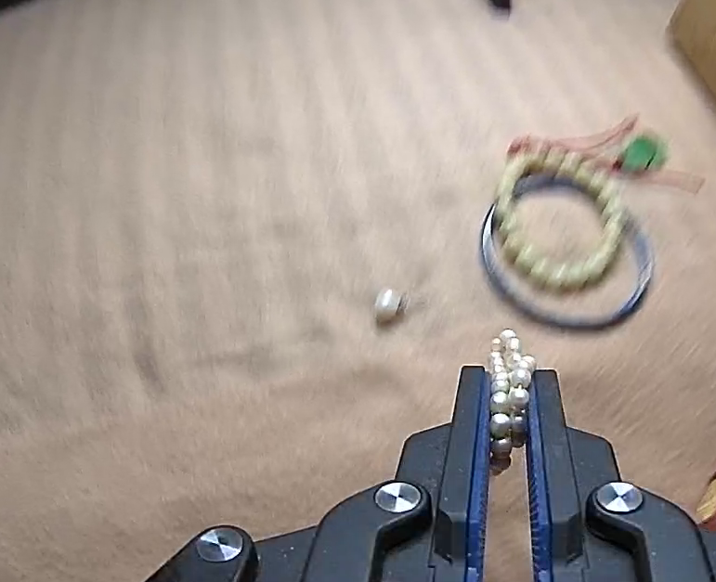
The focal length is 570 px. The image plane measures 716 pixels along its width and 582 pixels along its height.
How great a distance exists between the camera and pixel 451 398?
19.2 centimetres

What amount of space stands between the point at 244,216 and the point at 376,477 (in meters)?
0.111

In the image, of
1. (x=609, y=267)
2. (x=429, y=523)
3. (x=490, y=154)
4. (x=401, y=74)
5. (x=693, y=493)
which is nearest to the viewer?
(x=429, y=523)

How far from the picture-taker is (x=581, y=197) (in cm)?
23.0

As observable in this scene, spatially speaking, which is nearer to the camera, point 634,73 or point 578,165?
point 578,165

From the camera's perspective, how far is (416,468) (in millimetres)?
93

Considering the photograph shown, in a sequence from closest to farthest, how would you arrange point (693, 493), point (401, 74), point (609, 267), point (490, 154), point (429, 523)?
point (429, 523) → point (693, 493) → point (609, 267) → point (490, 154) → point (401, 74)

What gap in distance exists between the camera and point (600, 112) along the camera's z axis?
255 millimetres

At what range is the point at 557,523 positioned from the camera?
7.5 cm

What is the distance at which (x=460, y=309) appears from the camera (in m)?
0.208

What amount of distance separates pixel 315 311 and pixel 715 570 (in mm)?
161

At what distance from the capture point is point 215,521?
17.3 centimetres

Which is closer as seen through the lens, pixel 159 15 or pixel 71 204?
pixel 71 204

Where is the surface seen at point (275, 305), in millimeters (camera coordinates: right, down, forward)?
(-30, 6, 207)

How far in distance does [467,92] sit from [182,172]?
13.7 cm

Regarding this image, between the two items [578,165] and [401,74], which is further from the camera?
[401,74]

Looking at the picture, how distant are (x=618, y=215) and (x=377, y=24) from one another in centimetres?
15.9

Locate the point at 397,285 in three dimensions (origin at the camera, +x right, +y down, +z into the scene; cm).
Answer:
(1.4, -0.2, 21.2)

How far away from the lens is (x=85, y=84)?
25.7cm

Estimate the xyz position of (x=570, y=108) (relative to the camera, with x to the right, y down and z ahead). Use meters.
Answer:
(0.102, -0.090, 0.255)

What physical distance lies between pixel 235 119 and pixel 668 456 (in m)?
0.226

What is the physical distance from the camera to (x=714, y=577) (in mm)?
60

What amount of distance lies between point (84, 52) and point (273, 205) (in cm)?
15.6
